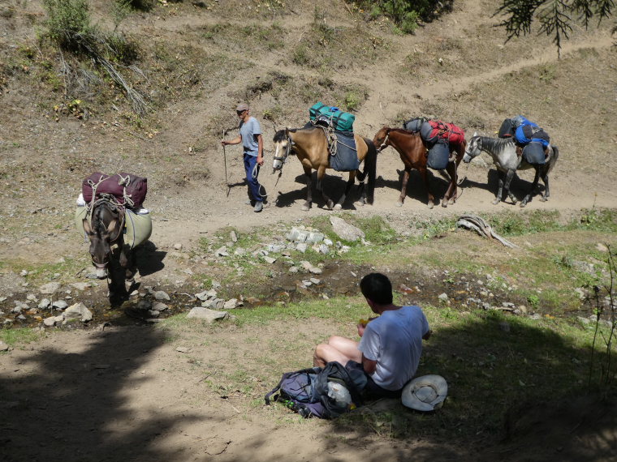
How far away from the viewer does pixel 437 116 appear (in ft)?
59.1

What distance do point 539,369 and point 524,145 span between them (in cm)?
969

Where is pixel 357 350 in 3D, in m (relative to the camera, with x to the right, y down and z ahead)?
(0.46, 1.13, 4.88)

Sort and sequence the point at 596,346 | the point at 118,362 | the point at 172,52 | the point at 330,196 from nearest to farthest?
1. the point at 118,362
2. the point at 596,346
3. the point at 330,196
4. the point at 172,52

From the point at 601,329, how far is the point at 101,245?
7558 mm

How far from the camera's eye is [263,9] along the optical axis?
65.7 feet

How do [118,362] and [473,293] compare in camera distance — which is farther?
[473,293]

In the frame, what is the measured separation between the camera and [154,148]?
13.9 metres

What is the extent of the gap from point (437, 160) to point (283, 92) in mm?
6012

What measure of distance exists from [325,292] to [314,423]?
4.37 m

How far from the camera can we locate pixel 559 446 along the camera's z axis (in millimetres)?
3465

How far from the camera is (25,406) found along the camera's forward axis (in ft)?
15.2

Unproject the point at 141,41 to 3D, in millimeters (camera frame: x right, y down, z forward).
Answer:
(-5292, -6014, 16359)

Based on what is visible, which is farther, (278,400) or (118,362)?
(118,362)

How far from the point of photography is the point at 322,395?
450 centimetres

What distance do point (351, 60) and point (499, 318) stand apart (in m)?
13.8

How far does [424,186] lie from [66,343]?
36.0ft

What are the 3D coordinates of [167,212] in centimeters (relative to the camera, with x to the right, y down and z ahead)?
(-310, -40, 1134)

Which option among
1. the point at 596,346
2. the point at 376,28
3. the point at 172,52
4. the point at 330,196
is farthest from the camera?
the point at 376,28

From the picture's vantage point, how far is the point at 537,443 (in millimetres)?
3580

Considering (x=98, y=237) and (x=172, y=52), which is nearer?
(x=98, y=237)

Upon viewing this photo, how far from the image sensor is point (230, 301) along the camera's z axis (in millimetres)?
7957

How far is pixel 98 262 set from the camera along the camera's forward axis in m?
7.12
